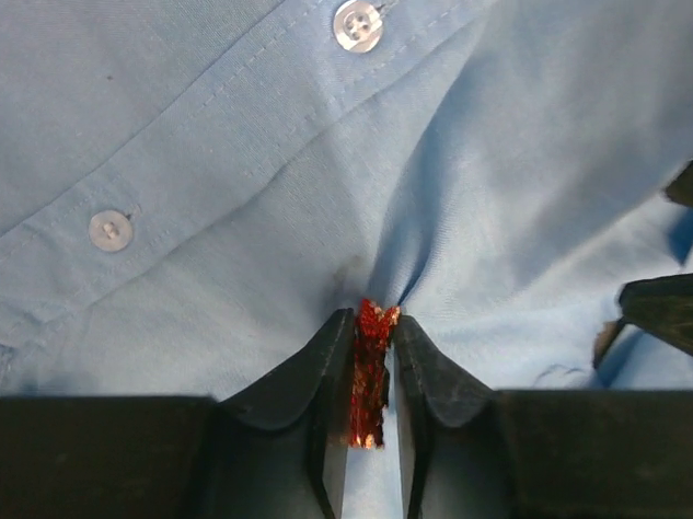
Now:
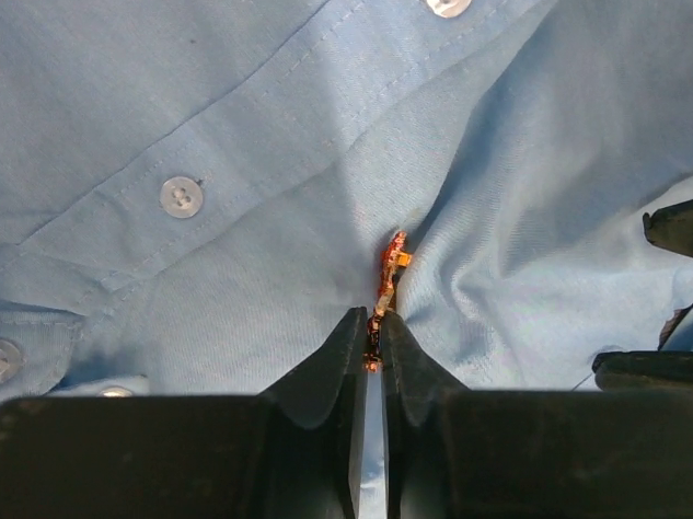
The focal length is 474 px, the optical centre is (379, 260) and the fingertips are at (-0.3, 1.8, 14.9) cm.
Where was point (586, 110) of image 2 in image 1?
[517, 152]
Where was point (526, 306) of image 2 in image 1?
[480, 344]
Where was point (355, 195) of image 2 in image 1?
[280, 231]
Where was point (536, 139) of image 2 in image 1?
[471, 181]
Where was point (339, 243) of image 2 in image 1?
[276, 282]
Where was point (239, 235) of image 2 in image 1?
[171, 270]
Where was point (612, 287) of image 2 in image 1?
[553, 311]
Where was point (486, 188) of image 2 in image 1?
[428, 233]
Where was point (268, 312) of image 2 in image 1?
[209, 347]
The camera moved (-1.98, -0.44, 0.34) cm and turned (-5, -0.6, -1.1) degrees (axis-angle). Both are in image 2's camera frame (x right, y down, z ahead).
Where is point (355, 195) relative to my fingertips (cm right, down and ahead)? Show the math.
In image 1: (280, 231)
Lens distortion: small
Without the rotation = (280, 231) rotated by (5, 0.6, 1.1) degrees = (285, 187)
Parallax in x = 285 − 355 = -70 px
Pixels from centre = 285 − 379 = -94 px
Depth = (focal length × move right − pixels from centre × move ahead) / parallax = (474 × (-1.98) − (-94) × 0.34) / (-70) = (-938.52 − (-31.96)) / (-70) = -906.56 / (-70) = 13.0 cm
Right of the camera = (x − centre x) × depth / focal length = (355 − 379) × 13.0 / 474 = -0.7 cm
Down from the camera = (y − centre y) × depth / focal length = (195 − 260) × 13.0 / 474 = -1.8 cm
From the fingertips = (right, down, depth) − fingertips = (-0.7, -1.8, 13.0) − (-0.3, 1.8, 14.9) = (-0.4, -3.6, -1.9) cm
Between the fingers? no
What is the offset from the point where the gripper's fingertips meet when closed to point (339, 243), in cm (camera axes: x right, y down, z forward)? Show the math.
In image 1: (276, 282)
Lens distortion: small
Without the rotation = (276, 282) rotated by (5, 0.6, 1.1) degrees = (281, 239)
Parallax in x = 281 − 339 = -58 px
Pixels from centre = 281 − 379 = -98 px
Depth = (focal length × move right − pixels from centre × move ahead) / parallax = (474 × (-1.98) − (-98) × 0.34) / (-58) = (-938.52 − (-33.32)) / (-58) = -905.2 / (-58) = 15.6 cm
Right of the camera = (x − centre x) × depth / focal length = (339 − 379) × 15.6 / 474 = -1.3 cm
Down from the camera = (y − centre y) × depth / focal length = (243 − 260) × 15.6 / 474 = -0.6 cm
From the fingertips = (right, down, depth) − fingertips = (-1.3, -0.6, 15.6) − (-0.3, 1.8, 14.9) = (-1.0, -2.4, 0.7) cm
Between the fingers? no
